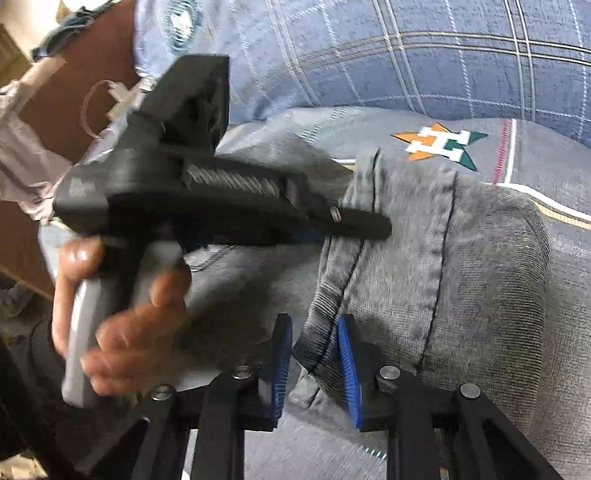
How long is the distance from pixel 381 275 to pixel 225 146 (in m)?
0.383

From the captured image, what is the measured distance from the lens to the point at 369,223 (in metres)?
0.135

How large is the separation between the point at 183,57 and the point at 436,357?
0.214 metres

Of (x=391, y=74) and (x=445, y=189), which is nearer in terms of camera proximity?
(x=445, y=189)

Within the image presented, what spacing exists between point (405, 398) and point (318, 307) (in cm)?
7.2

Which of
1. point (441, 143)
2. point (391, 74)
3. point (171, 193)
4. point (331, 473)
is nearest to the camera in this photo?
point (171, 193)

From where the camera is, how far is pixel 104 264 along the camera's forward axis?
0.112 meters

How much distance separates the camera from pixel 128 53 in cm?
54.8

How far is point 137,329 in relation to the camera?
11.0 centimetres

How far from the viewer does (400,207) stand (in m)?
0.146

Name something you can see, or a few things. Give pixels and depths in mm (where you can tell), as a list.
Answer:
- grey pants [459, 275]: 113 mm
- blue plaid pillow [415, 28]
- grey-blue bedsheet [576, 171]

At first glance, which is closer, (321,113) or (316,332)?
(316,332)

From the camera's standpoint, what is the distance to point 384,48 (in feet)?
0.847

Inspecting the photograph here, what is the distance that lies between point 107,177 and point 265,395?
10.3cm

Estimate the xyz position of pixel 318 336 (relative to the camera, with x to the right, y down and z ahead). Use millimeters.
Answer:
(11, 47, 124)

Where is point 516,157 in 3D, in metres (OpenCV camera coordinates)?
(0.212, -0.083, 0.185)

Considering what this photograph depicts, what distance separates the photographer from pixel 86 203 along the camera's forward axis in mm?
87

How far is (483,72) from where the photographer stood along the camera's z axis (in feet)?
0.679
